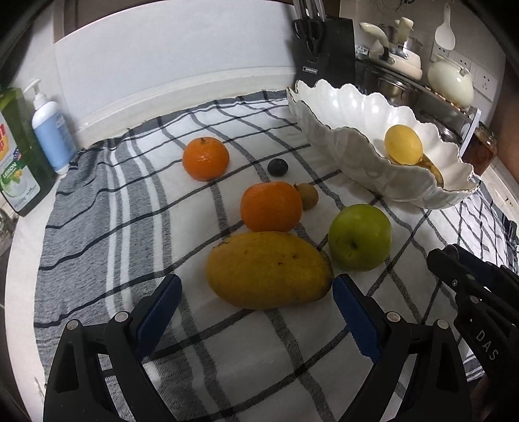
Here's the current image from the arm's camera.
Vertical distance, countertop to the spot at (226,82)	1.4 inches
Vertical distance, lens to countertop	5.2 inches
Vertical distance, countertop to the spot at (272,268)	1.3 inches
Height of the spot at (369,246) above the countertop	1.4 inches
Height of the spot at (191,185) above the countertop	0.0 inches
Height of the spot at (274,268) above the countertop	1.3 inches
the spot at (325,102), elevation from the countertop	1.5 inches
